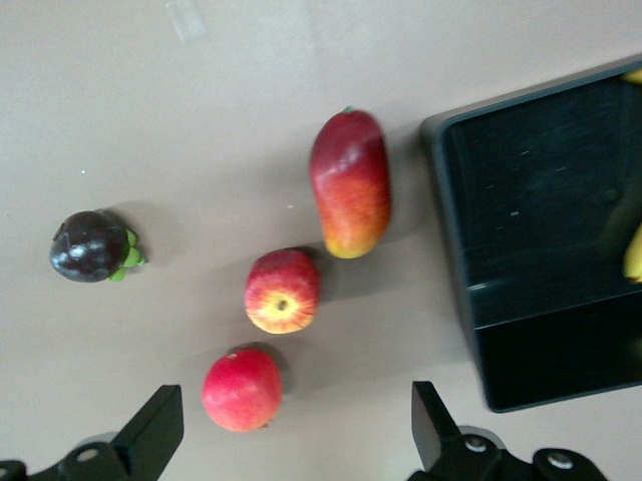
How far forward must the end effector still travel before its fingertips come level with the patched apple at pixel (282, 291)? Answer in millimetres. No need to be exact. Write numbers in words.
one hundred fifty-seven millimetres
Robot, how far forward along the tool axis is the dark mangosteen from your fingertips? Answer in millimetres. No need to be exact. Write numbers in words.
one hundred sixty-two millimetres
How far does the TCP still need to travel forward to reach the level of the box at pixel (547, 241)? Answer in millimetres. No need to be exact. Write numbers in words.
two hundred two millimetres
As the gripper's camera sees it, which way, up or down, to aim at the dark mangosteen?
up
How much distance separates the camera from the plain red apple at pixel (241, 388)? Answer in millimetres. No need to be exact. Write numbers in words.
three hundred sixty-two millimetres
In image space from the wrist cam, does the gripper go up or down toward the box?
up
